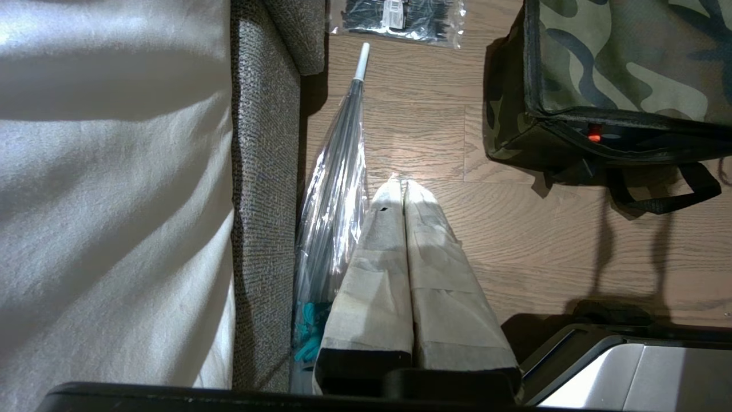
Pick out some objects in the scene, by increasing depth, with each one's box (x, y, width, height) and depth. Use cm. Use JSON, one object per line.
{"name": "white blanket", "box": [0, 0, 234, 412], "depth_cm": 15.9}
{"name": "gray fabric sofa", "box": [230, 0, 95, 391], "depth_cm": 36.8}
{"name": "camouflage bag", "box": [484, 0, 248, 214], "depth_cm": 44.5}
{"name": "clear plastic umbrella", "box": [290, 43, 79, 351], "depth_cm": 58.8}

